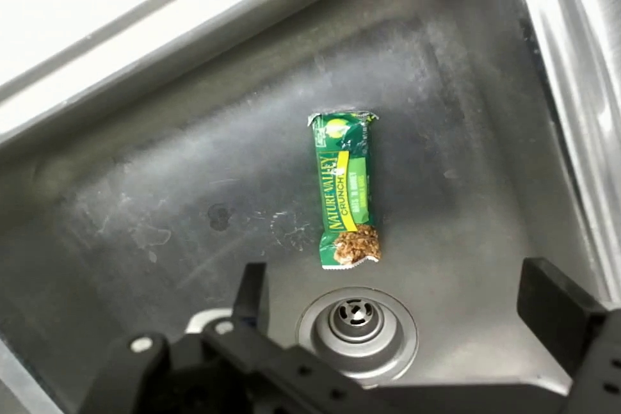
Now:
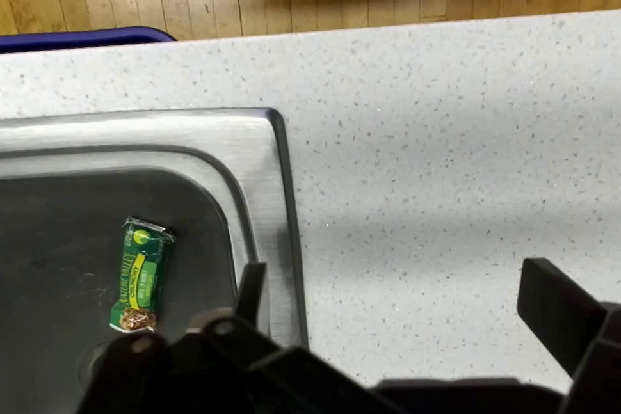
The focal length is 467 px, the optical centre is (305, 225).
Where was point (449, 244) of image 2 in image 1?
out of view
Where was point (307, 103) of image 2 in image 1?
out of view
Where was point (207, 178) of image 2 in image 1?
out of view
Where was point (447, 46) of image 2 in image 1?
out of view
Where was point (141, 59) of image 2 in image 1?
out of view
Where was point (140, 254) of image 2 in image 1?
[342, 152]
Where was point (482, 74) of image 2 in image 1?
out of view
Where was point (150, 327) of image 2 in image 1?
[371, 256]
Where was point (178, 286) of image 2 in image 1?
[391, 189]
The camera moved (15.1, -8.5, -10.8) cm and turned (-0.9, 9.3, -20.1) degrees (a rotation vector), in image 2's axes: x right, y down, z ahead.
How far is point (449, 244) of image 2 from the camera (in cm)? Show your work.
In image 1: out of view, so can't triangulate
Estimated depth ≈ 32.8 cm
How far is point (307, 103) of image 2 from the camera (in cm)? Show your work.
In image 1: out of view, so can't triangulate
Estimated depth ≈ 29.5 cm
